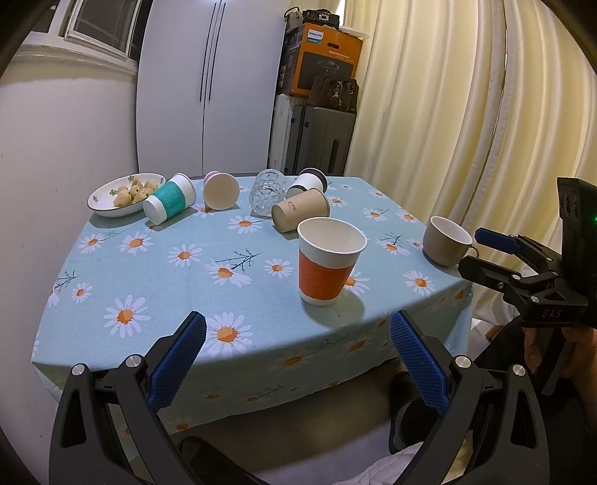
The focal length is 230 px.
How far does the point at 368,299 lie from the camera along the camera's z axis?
30.5 centimetres

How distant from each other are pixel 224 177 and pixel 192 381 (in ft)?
1.17

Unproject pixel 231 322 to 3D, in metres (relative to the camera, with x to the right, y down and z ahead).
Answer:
(-0.077, 0.083, 0.245)

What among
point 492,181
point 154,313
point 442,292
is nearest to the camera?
point 154,313

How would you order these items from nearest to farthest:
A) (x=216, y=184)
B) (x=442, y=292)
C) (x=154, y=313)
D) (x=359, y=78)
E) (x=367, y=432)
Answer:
(x=154, y=313)
(x=442, y=292)
(x=216, y=184)
(x=367, y=432)
(x=359, y=78)

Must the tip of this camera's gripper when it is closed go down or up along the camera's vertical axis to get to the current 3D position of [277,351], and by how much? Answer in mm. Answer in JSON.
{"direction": "down", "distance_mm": 75}

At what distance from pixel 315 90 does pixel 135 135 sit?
127.9 cm

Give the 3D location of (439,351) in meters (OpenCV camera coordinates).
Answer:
(0.054, 0.039, 0.071)

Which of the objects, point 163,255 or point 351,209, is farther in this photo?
point 351,209

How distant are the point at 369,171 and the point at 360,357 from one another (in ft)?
4.01

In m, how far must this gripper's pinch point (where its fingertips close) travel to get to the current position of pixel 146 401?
0.10

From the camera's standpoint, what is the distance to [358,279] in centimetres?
33.8

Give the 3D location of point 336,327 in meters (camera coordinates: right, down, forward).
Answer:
(0.044, 0.092, 0.261)

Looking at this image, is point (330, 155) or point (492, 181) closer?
point (492, 181)

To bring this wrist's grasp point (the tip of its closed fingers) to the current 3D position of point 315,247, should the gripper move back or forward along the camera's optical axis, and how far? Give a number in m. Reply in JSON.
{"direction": "forward", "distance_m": 0.099}

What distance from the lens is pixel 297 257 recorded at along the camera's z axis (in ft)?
1.18

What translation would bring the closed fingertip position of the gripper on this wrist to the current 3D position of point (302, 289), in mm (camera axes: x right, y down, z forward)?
(4, 14, 152)

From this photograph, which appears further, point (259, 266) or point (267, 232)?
point (267, 232)

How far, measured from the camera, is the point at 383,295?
315 mm

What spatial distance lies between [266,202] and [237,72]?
1419 mm

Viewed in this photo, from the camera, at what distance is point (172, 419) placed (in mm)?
247

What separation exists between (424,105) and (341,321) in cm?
116.8

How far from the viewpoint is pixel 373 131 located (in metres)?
1.20

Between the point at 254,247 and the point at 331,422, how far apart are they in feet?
1.69

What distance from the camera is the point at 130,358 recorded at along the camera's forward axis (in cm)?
6.0

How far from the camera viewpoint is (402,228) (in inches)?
19.87

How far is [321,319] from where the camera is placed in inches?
10.59
